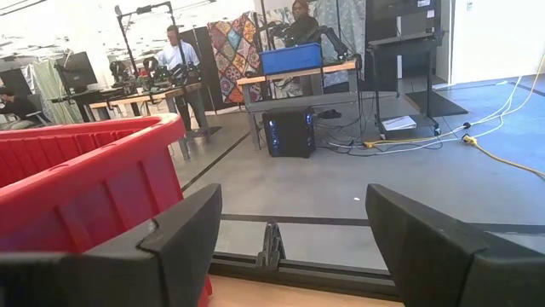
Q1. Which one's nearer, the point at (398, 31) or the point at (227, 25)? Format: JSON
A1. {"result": "point at (398, 31)"}

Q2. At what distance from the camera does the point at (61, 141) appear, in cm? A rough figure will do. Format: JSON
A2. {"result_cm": 32}

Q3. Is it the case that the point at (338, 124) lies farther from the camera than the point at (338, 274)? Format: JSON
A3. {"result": true}

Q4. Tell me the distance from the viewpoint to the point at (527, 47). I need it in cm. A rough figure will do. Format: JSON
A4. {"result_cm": 383}

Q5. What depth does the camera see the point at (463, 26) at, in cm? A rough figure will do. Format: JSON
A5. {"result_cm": 400}

